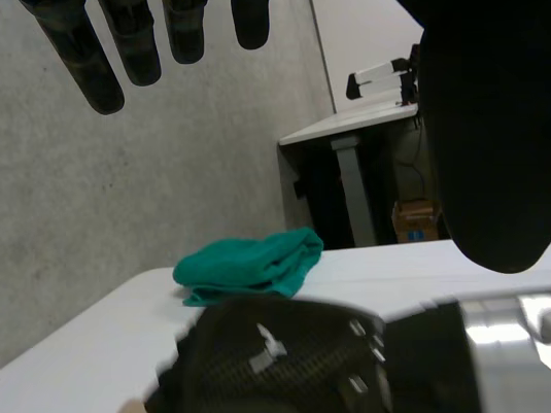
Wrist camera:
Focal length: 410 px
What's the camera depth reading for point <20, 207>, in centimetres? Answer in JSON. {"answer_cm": 68.4}
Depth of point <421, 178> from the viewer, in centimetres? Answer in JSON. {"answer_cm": 232.5}
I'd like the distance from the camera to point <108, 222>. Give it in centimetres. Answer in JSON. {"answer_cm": 86.1}
